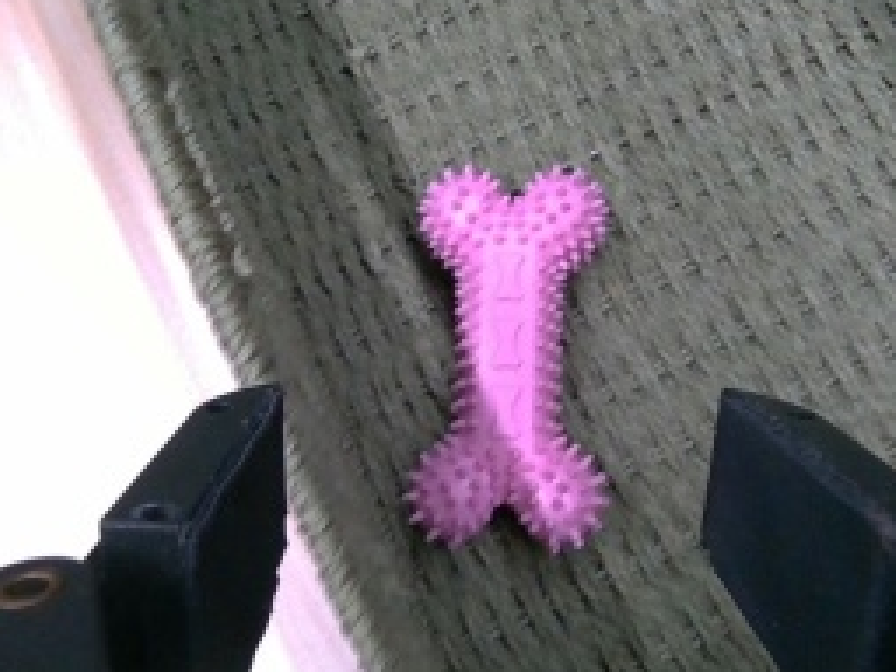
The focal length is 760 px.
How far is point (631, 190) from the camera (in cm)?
26.1
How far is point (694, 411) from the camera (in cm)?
24.4
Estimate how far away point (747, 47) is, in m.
0.268
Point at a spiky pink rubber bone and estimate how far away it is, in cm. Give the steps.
Location: (512, 243)
Opposite edges: (509, 194), (509, 502)
Size in the image = 502 - 194 = 308 px
Real size: about 9.3 cm
Distance from the camera = focal length * real size / size in the image = 760 * 9.3 / 308 = 22.9 cm
